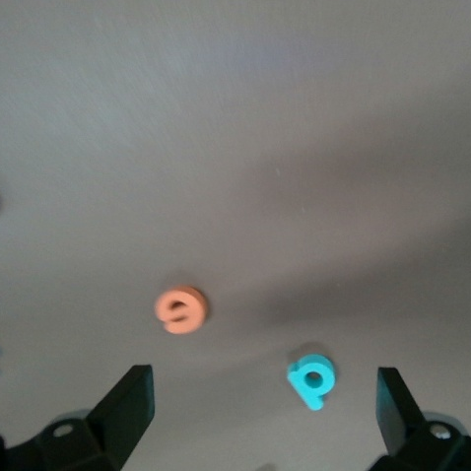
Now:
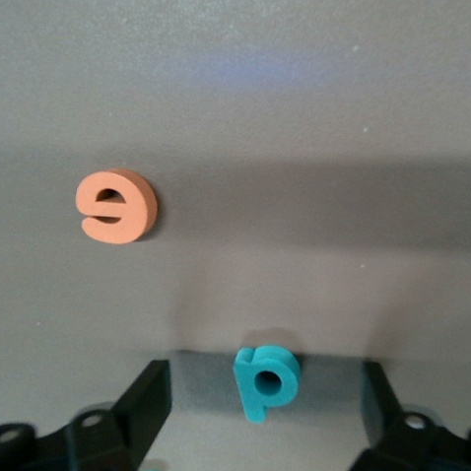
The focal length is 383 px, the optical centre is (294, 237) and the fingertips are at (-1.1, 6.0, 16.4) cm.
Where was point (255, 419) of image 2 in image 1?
[315, 406]
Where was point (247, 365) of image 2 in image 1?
[296, 373]
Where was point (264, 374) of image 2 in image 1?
[309, 374]
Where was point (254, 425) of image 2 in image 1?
[318, 412]
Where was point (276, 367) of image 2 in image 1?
[316, 367]
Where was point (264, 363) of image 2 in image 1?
[307, 367]
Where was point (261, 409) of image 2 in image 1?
[317, 398]
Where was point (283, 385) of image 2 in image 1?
[324, 379]
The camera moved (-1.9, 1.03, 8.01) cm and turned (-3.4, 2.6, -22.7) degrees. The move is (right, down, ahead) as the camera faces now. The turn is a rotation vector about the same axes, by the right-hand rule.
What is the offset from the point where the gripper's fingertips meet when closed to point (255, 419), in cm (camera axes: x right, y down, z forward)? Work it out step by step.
Same point in image 1: (315, 406)
Lens distortion: small
Corrected for the turn = (315, 406) rotated by (3.4, -2.6, 22.7) degrees = (237, 372)
Disparity in y = 372 - 419 = -47 px
Pixels from centre = 372 - 237 = 135 px
Depth = (focal length * move down - pixels from centre * move ahead) / disparity = (383 * 1.03 - 135 * 8.01) / (-47) = (394.49 - 1081.35) / (-47) = -686.86 / (-47) = 14.6 cm
Right of the camera = (x - centre x) * depth / focal length = (255 - 294) * 14.6 / 383 = -1.5 cm
Down from the camera = (y - centre y) * depth / focal length = (419 - 237) * 14.6 / 383 = 6.9 cm
Offset = (right, down, depth) - fingertips = (-1.5, 6.9, 14.6) - (-1.1, 6.0, 16.4) = (-0.4, 0.9, -1.8) cm
Between the fingers? yes
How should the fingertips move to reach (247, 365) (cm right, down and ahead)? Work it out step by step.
Same point in image 1: (296, 373)
Lens distortion: small
Corrected for the turn = (296, 373) rotated by (3.4, -2.6, 22.7) degrees = (232, 336)
Disparity in y = 336 - 365 = -29 px
Pixels from centre = 336 - 237 = 99 px
Depth = (focal length * move down - pixels from centre * move ahead) / disparity = (383 * 1.03 - 99 * 8.01) / (-29) = (394.49 - 792.99) / (-29) = -398.5 / (-29) = 13.7 cm
Right of the camera = (x - centre x) * depth / focal length = (247 - 294) * 13.7 / 383 = -1.7 cm
Down from the camera = (y - centre y) * depth / focal length = (365 - 237) * 13.7 / 383 = 4.6 cm
Offset = (right, down, depth) - fingertips = (-1.7, 4.6, 13.7) - (-1.1, 6.0, 16.4) = (-0.6, -1.4, -2.7) cm
Between the fingers? maybe
